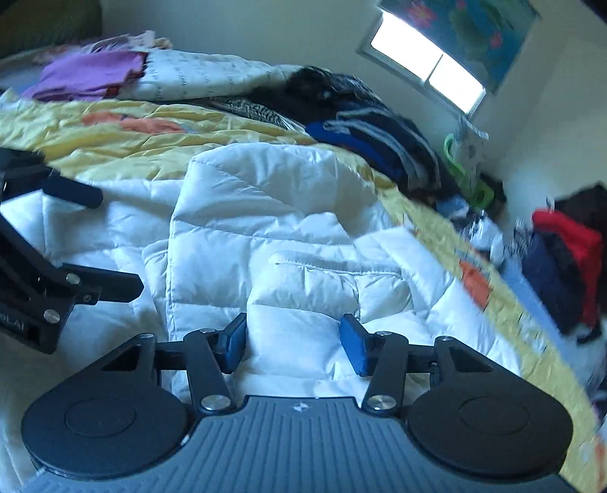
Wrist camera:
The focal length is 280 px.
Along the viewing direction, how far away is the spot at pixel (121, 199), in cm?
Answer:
18.2 centimeters
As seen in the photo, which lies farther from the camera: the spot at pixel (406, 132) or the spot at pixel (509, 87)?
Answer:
the spot at pixel (509, 87)
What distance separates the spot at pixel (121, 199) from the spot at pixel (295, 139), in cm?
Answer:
46.2 centimeters
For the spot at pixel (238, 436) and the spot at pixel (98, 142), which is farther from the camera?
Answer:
the spot at pixel (98, 142)
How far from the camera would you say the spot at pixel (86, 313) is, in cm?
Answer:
12.7 centimeters
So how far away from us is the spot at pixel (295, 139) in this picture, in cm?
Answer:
57.6 centimeters
